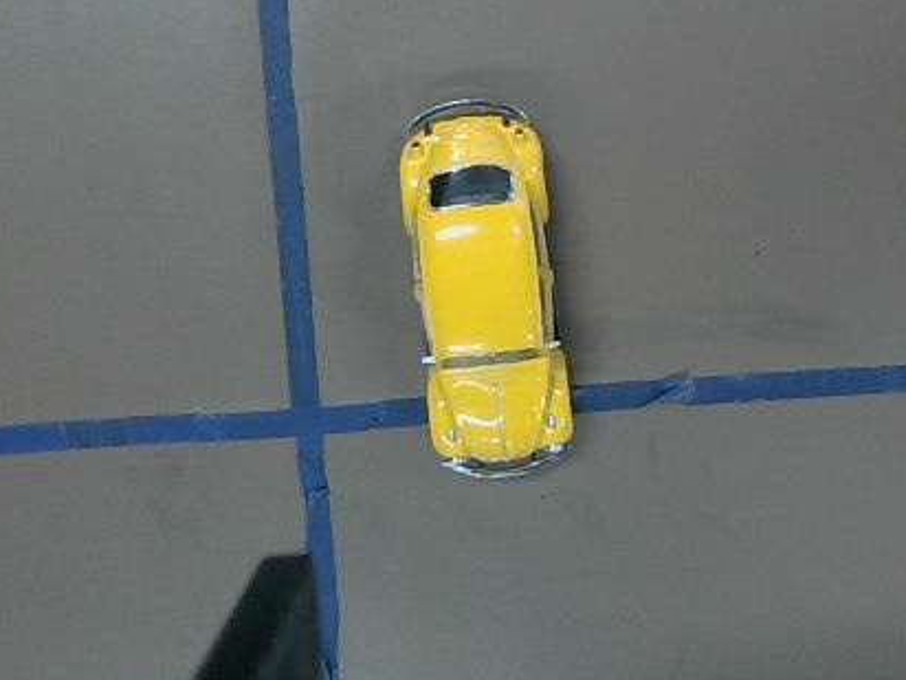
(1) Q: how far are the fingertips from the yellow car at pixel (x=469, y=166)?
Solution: 18.2 centimeters.
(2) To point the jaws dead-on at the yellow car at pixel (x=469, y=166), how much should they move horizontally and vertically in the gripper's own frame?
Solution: Left: 3.7 centimeters / up: 5.6 centimeters.
